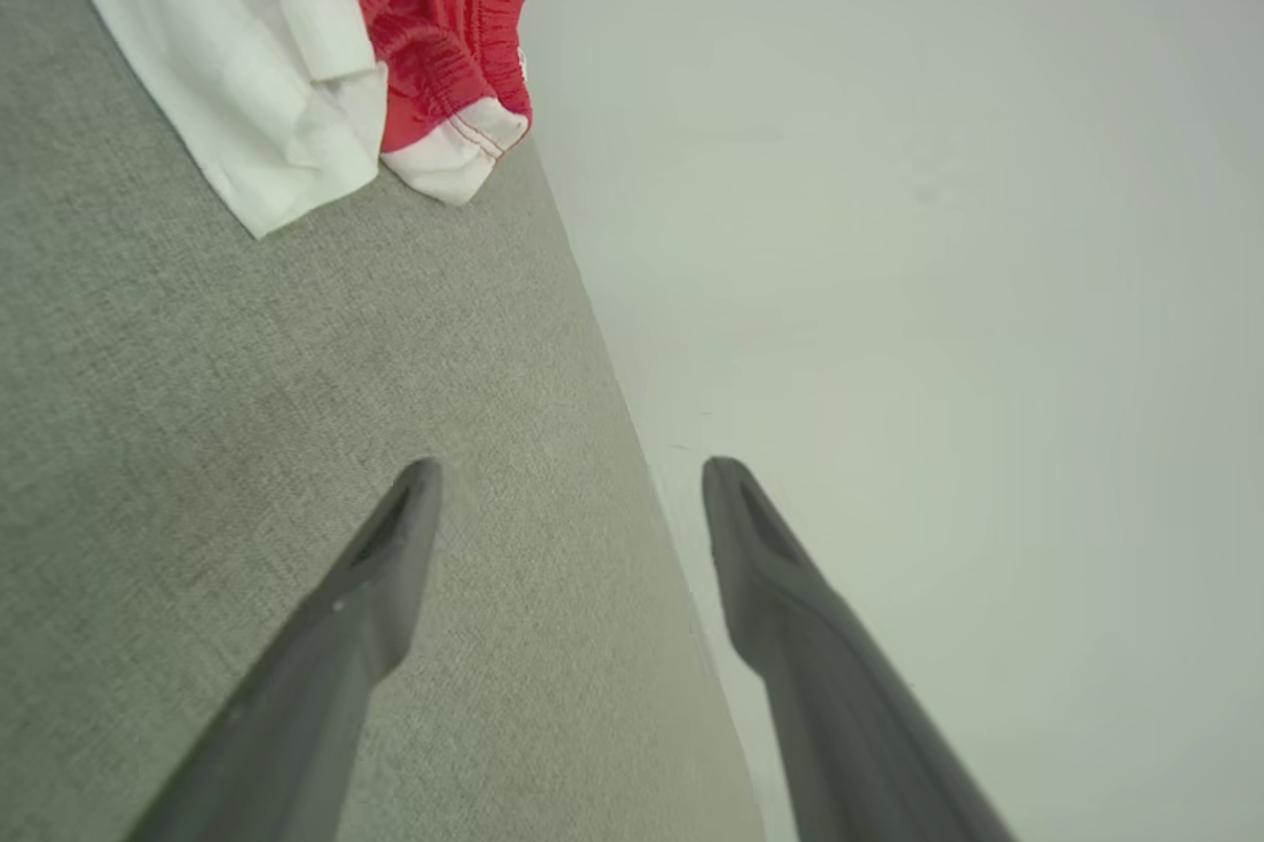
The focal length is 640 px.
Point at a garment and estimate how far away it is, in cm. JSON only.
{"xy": [236, 27], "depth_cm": 12.9}
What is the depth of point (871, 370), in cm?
58.8
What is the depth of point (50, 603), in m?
0.109
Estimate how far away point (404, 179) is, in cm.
21.5
